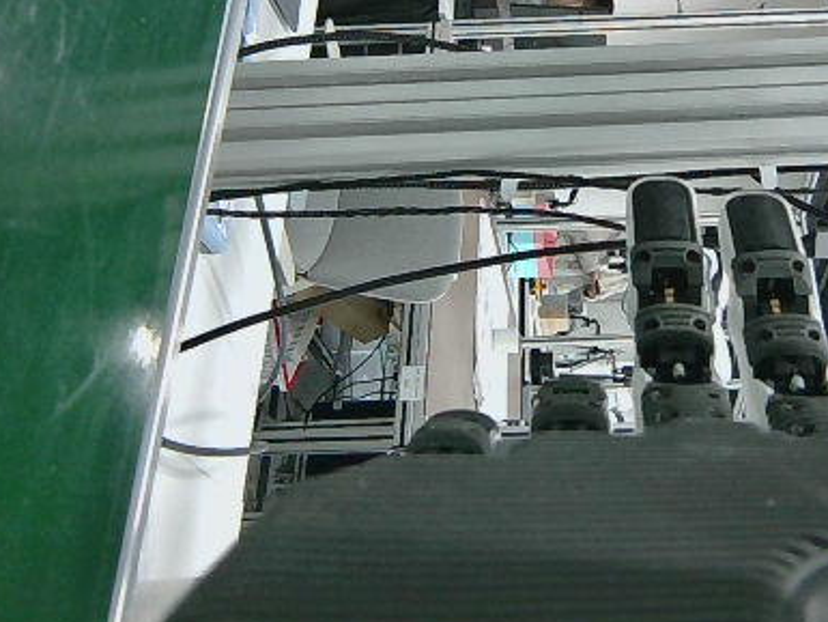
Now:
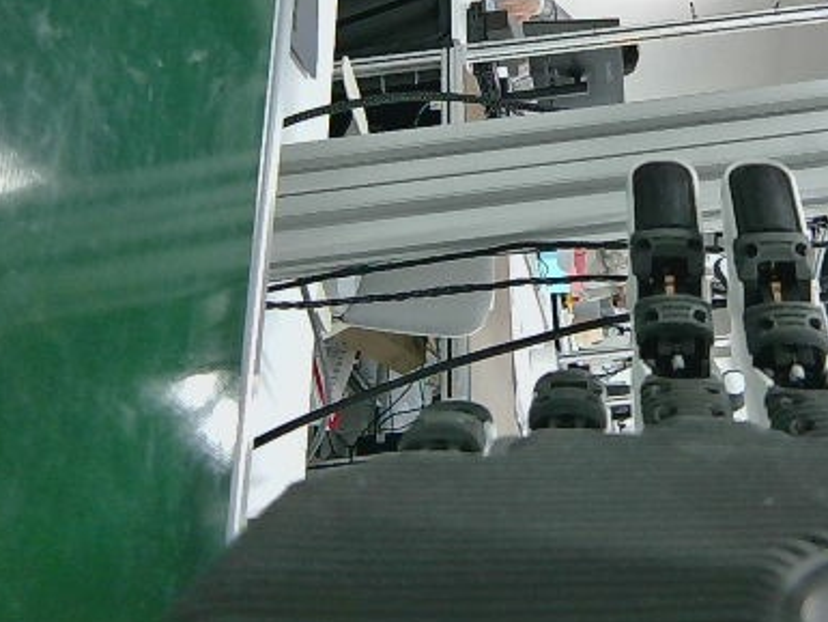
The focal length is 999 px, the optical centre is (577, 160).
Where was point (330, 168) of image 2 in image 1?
[303, 87]
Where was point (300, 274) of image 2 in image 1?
[266, 184]
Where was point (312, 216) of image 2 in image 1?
[283, 129]
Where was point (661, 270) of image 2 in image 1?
moved
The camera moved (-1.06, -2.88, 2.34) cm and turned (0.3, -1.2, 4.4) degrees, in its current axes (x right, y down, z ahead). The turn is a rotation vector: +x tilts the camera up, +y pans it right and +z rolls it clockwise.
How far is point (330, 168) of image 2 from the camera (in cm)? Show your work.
Match in image 1: (303, 87)
Lens distortion: small
Without the rotation = (303, 87) rotated by (-0.3, 1.2, -4.4) degrees = (321, 113)
Parallax in y = 113 - 168 = -55 px
Pixels from centre = 113 - 160 = -47 px
Depth = (focal length × move down - pixels from centre × move ahead) / parallax = (999 × (-2.88) - (-47) × 2.34) / (-55) = (-2877.12 - (-109.98)) / (-55) = -2767.14 / (-55) = 50.3 cm
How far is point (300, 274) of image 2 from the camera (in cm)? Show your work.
Match in image 1: (266, 184)
Lens distortion: small
Without the rotation = (266, 184) rotated by (-0.3, 1.2, -4.4) degrees = (292, 212)
Parallax in y = 212 - 274 = -62 px
Pixels from centre = 212 - 160 = 52 px
Depth = (focal length × move down - pixels from centre × move ahead) / parallax = (999 × (-2.88) - 52 × 2.34) / (-62) = (-2877.12 - 121.68) / (-62) = -2998.8 / (-62) = 48.4 cm
